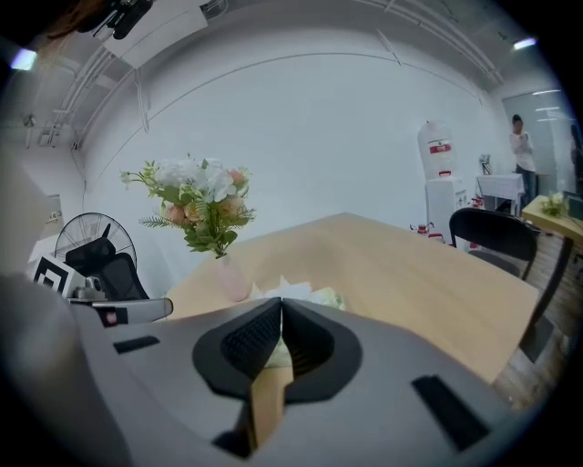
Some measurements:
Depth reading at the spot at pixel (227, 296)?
~35.3cm

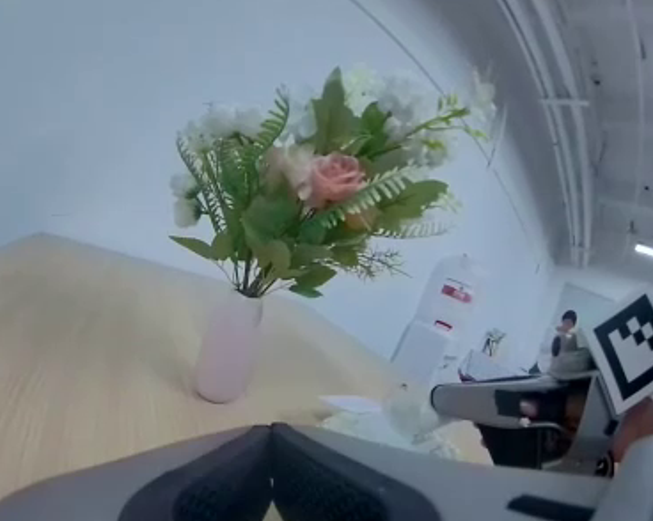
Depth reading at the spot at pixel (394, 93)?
~17.3cm

